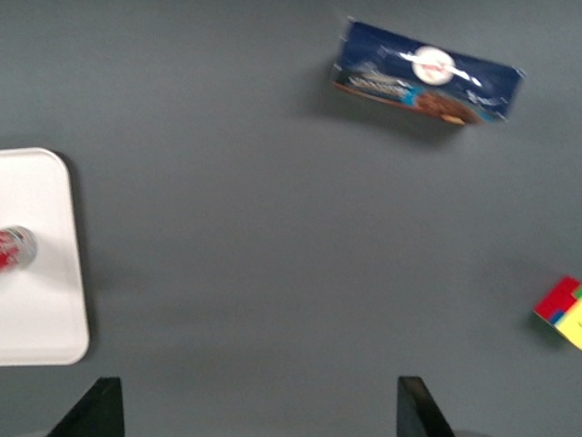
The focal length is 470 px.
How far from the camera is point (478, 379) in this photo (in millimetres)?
558

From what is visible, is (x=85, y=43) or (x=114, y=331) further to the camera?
(x=114, y=331)

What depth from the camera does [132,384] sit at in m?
0.585

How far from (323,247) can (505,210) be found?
0.210 meters

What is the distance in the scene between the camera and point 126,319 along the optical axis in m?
0.575

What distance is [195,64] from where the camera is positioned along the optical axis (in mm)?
531

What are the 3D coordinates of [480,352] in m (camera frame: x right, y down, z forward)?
(0.225, 0.159, 0.553)

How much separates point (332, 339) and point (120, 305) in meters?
0.264

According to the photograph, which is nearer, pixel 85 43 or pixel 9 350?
pixel 85 43

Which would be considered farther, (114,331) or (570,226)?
(114,331)

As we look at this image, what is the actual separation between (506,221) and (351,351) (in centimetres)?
23.5

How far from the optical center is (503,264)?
53.8cm

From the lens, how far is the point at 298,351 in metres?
0.567

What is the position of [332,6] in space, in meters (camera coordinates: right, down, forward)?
(0.046, -0.232, 0.514)

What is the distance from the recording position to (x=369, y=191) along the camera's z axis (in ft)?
1.762

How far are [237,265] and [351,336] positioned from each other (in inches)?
6.36

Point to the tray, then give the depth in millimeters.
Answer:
[24, 322], 583 millimeters

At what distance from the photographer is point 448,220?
0.536 m
